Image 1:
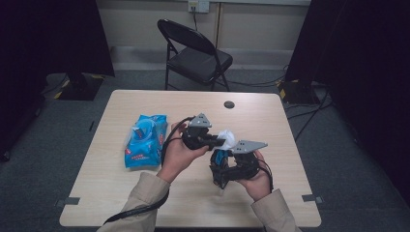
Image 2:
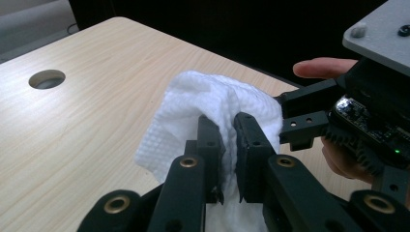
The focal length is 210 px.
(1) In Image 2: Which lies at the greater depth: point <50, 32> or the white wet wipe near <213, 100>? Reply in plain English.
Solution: Seen from the camera, of point <50, 32> and the white wet wipe near <213, 100> the further one is point <50, 32>.
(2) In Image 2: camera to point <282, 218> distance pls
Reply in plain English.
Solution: Along the camera's viewing axis, point <282, 218> is 2.6 in out.
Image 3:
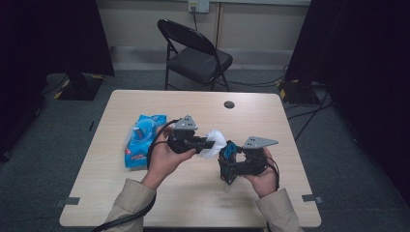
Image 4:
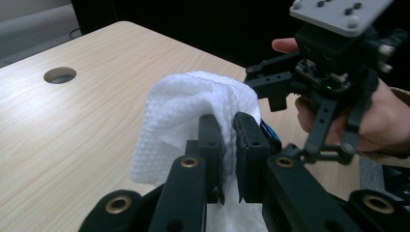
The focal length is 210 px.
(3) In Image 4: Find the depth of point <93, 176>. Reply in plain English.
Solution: The camera sees point <93, 176> at a depth of 10.2 in.
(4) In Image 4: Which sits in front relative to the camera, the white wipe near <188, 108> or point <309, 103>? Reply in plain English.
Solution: Looking at the white wipe near <188, 108> and point <309, 103>, the camera sits closer to the white wipe near <188, 108>.
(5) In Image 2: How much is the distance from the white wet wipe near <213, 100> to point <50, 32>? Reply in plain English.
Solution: The 3D distance between the white wet wipe near <213, 100> and point <50, 32> comes to 70.2 in.
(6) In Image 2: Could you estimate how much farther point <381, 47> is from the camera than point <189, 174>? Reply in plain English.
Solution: Taking point <189, 174> as the reference, point <381, 47> is farther away by 0.9 in.
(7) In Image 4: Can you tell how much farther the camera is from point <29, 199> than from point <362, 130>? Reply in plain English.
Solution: The front-to-back separation from point <362, 130> back to point <29, 199> is 2.2 in.
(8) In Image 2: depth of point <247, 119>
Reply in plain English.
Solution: As far as I can tell, point <247, 119> is 3.8 in from the camera.
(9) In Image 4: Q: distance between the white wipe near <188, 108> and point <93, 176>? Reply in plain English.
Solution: As the crow flies, the white wipe near <188, 108> to point <93, 176> is 8.4 in.
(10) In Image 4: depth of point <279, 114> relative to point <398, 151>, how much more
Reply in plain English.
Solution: Subtracting the depth of point <398, 151> from that of point <279, 114> gives 7.2 in.
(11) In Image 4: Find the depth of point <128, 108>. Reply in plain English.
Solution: Point <128, 108> lies at roughly 13.5 in from the camera.
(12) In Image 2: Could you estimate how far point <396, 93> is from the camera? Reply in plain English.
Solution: Measured from the camera, point <396, 93> is 3.6 in away.
